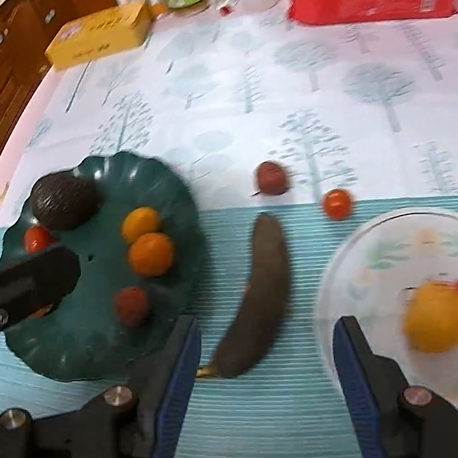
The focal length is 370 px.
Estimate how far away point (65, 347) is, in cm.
27.8
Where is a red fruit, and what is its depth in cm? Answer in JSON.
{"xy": [39, 237], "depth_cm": 32.1}
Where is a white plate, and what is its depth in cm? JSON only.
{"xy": [407, 248], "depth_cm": 30.3}
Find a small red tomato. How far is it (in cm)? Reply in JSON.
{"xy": [336, 202], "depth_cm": 30.9}
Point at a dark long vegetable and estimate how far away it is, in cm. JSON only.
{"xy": [250, 337], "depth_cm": 25.8}
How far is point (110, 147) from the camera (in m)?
0.407
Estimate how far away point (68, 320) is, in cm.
29.9
